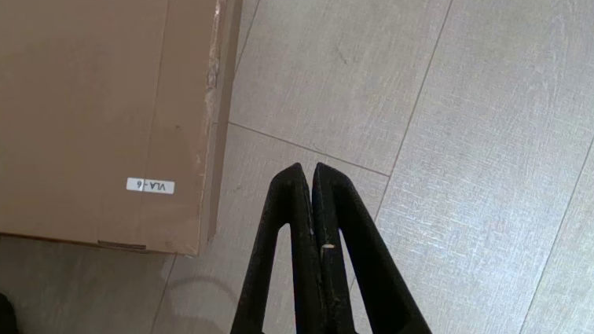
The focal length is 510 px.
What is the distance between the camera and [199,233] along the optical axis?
0.448m

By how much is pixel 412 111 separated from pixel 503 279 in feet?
0.804

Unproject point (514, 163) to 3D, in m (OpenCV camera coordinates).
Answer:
(0.273, -0.004, 0.657)

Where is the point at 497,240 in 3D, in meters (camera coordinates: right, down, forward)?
(0.255, 0.094, 0.657)

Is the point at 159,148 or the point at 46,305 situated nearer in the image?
the point at 159,148

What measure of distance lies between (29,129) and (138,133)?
0.098m

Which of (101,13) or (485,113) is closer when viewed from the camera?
(101,13)

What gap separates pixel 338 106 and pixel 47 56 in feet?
1.099

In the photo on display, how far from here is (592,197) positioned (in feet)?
2.183

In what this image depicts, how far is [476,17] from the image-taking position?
0.644 metres

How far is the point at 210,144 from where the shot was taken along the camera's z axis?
1.506 ft

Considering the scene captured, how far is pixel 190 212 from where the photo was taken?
1.467ft

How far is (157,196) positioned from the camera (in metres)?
0.447

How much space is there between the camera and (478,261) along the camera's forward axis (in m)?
0.655

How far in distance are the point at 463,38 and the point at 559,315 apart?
14.84 inches

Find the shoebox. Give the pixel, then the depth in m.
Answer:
(14, 69), 0.446 m

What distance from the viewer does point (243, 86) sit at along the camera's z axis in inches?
24.79

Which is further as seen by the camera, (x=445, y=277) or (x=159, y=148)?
(x=445, y=277)
